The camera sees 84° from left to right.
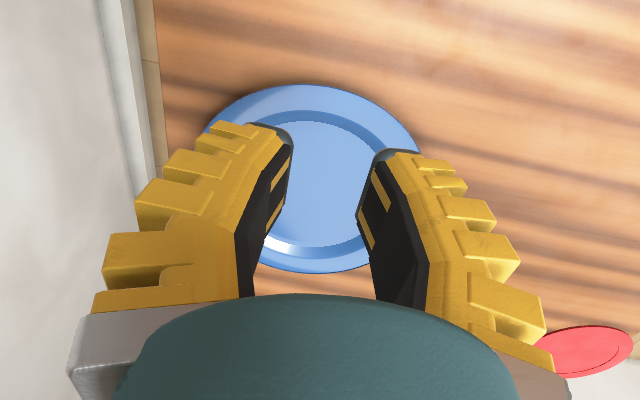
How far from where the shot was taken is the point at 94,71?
1.10 m

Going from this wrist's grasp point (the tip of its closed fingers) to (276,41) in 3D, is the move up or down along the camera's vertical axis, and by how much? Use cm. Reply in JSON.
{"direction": "up", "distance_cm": 11.5}

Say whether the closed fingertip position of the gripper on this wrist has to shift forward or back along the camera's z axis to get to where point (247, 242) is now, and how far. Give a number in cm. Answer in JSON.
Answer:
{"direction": "back", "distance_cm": 4.1}

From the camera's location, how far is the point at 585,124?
29.0cm

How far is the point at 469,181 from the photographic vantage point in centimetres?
33.1

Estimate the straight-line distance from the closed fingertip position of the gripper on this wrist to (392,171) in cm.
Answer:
2.3

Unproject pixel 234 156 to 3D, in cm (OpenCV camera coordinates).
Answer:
(-2.3, -1.2, 9.6)

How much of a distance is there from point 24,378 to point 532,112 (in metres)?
1.39

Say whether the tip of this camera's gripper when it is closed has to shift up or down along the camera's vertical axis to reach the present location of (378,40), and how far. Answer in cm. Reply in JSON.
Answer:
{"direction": "up", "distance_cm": 11.4}

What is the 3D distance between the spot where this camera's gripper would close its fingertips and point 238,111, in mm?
192

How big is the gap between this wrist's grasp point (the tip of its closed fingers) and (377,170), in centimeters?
1.9

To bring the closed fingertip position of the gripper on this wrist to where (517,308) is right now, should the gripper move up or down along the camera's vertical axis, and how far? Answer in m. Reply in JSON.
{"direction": "down", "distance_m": 0.024}

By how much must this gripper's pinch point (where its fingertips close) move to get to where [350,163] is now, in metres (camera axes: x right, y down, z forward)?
(0.025, -0.031, 0.202)

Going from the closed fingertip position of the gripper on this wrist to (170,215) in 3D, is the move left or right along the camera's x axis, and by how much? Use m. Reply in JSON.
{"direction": "left", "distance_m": 0.035}

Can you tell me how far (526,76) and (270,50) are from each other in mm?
194

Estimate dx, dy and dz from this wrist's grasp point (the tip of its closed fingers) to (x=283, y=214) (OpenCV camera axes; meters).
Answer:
(-0.039, 0.017, 0.245)

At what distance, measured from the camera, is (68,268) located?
1.14 m

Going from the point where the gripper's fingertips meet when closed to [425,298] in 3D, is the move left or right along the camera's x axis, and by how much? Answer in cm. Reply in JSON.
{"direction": "right", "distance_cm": 2.0}

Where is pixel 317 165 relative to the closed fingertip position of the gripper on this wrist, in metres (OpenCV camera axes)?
(-0.004, -0.029, 0.205)

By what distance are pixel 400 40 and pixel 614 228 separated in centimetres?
29.5
